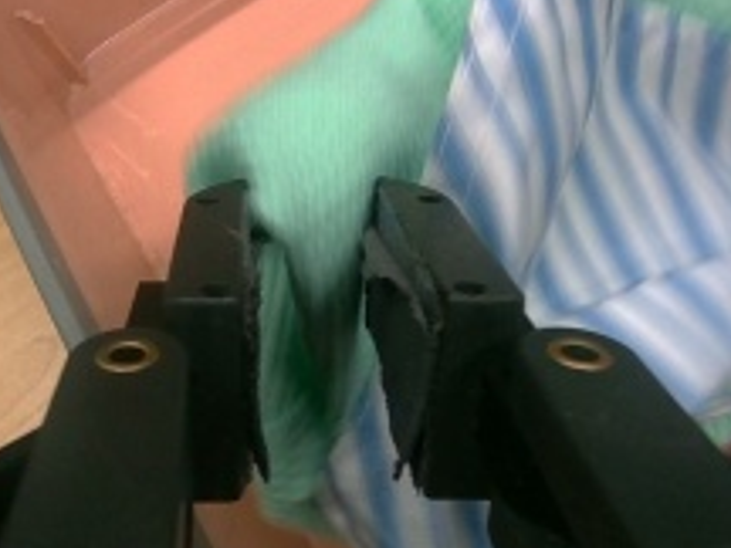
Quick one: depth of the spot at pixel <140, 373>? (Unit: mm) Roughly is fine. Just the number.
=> 69
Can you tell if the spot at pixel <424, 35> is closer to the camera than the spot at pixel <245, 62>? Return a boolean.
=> True
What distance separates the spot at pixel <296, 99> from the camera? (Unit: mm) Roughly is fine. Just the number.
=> 117
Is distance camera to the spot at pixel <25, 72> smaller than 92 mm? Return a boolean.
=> False
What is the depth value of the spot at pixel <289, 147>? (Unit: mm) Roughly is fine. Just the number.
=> 112
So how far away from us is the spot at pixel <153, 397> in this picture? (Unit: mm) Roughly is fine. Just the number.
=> 66
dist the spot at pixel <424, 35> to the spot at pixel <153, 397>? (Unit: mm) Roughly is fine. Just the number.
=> 81
